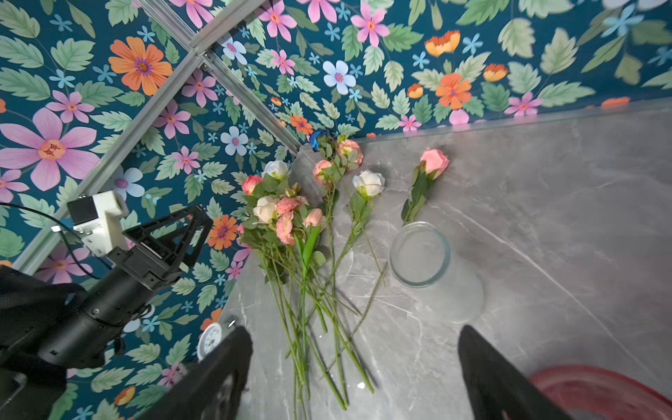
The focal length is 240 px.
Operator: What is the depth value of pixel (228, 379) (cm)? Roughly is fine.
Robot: Approximately 9 centimeters.
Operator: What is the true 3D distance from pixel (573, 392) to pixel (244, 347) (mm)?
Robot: Approximately 390 millimeters.
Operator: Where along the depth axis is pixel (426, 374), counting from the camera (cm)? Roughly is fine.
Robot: Approximately 36 centimeters.
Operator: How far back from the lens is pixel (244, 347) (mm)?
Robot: Approximately 94 millimeters.
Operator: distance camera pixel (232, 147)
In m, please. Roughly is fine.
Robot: Approximately 0.76 meters.
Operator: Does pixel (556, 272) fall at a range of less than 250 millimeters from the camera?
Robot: No.
